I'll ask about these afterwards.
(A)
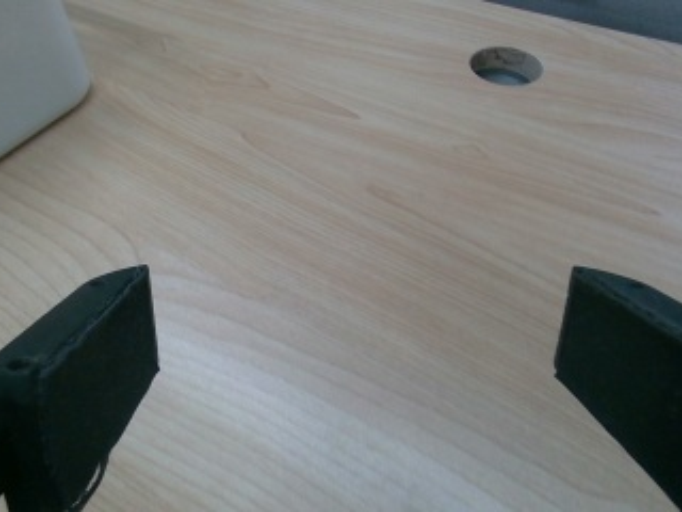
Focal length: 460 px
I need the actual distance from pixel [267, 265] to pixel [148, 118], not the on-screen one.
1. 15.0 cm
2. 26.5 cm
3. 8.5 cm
1

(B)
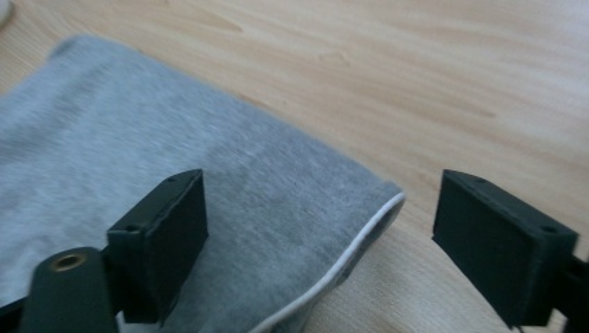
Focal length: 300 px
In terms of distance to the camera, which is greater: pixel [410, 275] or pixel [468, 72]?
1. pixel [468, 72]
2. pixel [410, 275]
1

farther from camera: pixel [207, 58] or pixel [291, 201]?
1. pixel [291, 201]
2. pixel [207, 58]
2

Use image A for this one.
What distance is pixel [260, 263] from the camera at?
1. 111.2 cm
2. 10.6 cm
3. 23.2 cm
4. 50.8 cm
3

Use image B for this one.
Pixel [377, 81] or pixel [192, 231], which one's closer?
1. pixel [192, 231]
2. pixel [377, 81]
1

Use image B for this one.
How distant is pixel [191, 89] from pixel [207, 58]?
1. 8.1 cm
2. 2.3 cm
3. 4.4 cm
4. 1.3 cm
1

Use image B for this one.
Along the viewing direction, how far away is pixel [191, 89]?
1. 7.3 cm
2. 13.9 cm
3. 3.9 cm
2

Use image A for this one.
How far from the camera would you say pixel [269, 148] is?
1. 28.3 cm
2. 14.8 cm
1

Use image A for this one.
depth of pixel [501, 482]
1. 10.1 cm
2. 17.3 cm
2

